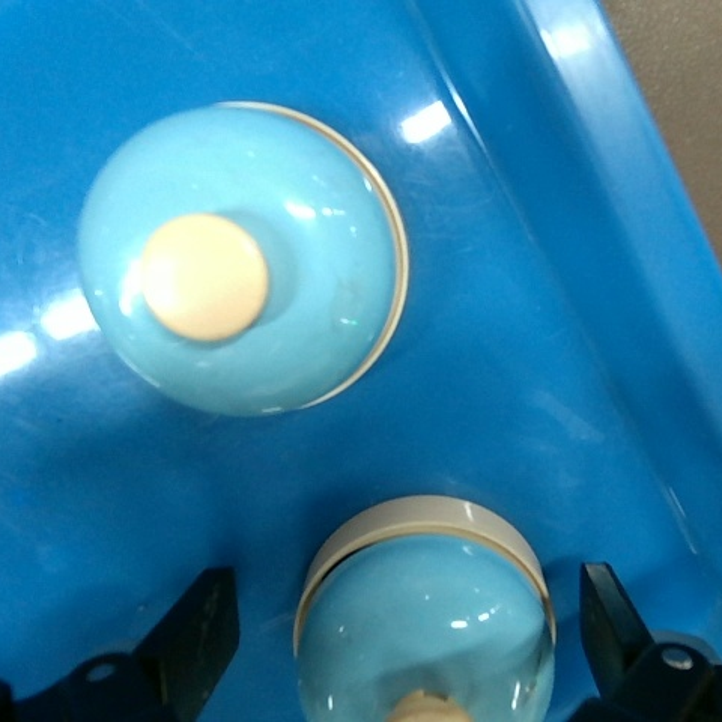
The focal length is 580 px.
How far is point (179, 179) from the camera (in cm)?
9.5
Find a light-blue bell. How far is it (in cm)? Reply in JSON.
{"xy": [426, 603], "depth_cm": 12.1}
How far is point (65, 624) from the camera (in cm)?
15.0
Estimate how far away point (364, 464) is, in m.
0.145
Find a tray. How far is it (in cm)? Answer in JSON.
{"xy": [624, 378], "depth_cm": 13.6}
